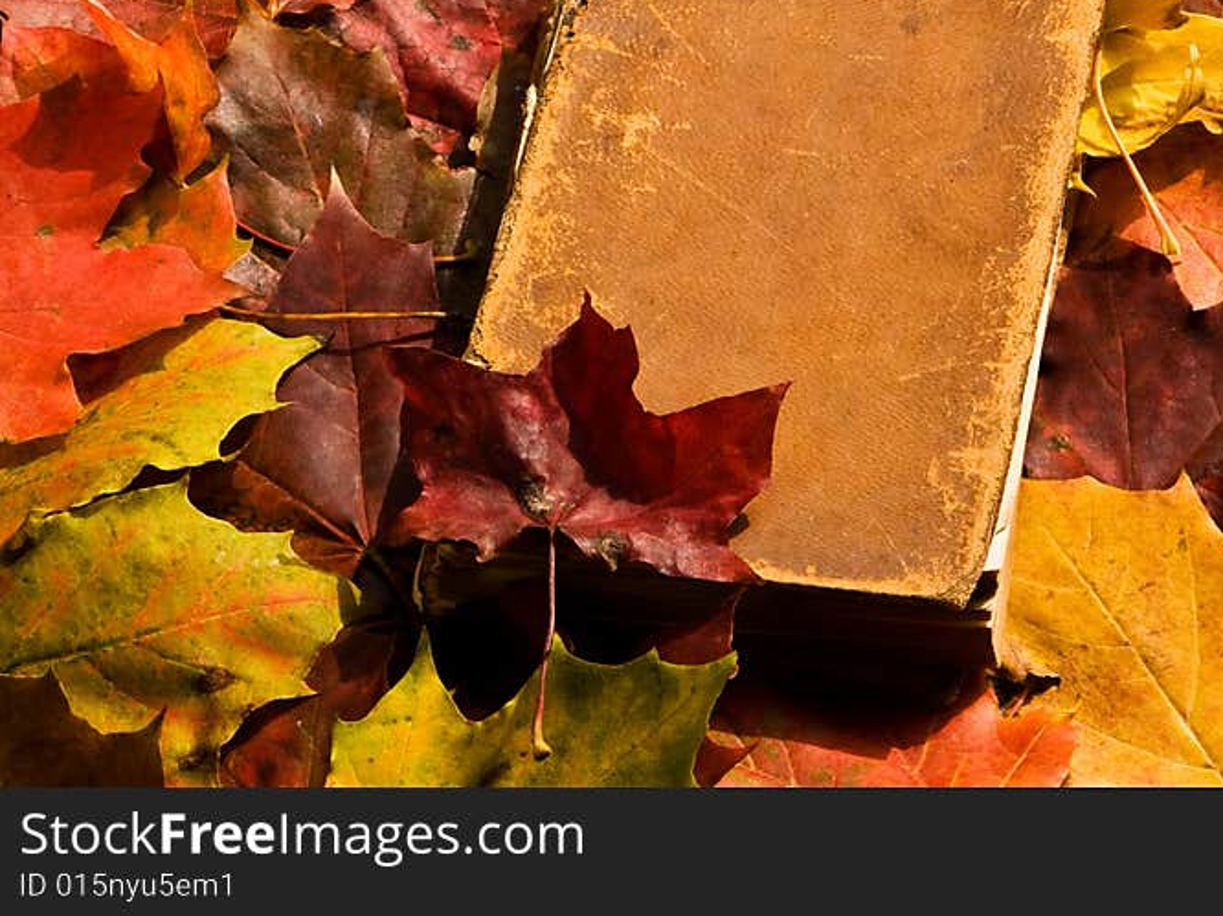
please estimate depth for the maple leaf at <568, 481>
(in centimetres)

73.1

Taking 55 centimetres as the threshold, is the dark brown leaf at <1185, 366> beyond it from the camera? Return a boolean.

True

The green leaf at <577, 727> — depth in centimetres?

71.3

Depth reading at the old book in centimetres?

76.8

